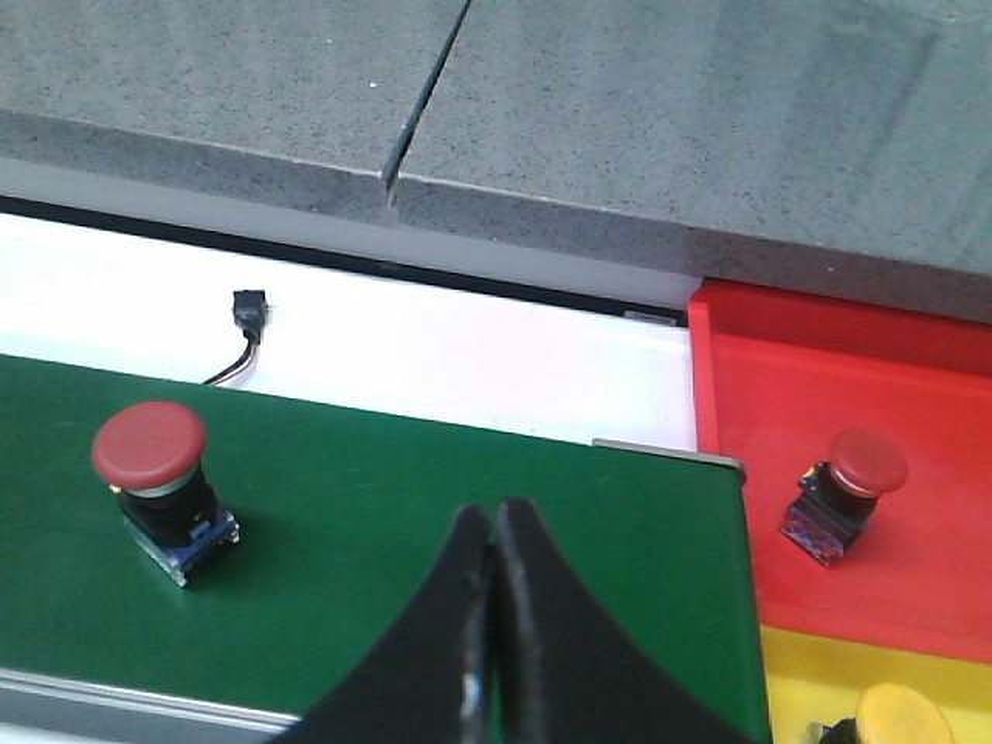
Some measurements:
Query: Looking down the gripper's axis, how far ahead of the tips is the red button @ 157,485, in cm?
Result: ~13.8 cm
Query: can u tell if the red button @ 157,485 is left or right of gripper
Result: left
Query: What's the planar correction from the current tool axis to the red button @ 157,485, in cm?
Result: 12.1 cm left and 6.7 cm down
